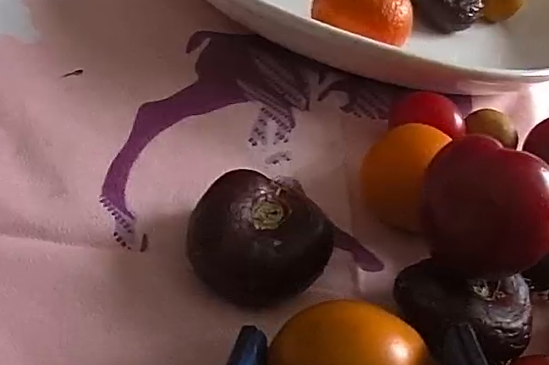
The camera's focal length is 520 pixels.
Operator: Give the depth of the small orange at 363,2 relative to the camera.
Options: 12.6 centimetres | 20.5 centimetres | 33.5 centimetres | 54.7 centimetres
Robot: 20.5 centimetres
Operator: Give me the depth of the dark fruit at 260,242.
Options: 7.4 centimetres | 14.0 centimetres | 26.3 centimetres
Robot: 14.0 centimetres
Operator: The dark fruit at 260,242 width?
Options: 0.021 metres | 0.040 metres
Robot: 0.040 metres
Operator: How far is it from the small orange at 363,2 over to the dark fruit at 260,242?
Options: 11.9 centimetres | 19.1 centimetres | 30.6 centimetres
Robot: 11.9 centimetres
